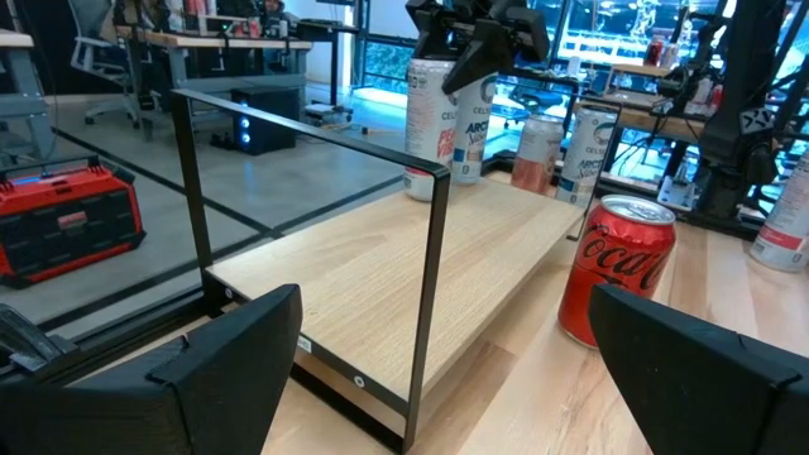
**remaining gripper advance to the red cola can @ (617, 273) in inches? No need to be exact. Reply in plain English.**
8 inches.

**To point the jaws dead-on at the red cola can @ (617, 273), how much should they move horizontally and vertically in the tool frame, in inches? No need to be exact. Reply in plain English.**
In the tool frame, pointing the fingers straight at the red cola can @ (617, 273) calls for a shift of 6 inches right and 3 inches down.

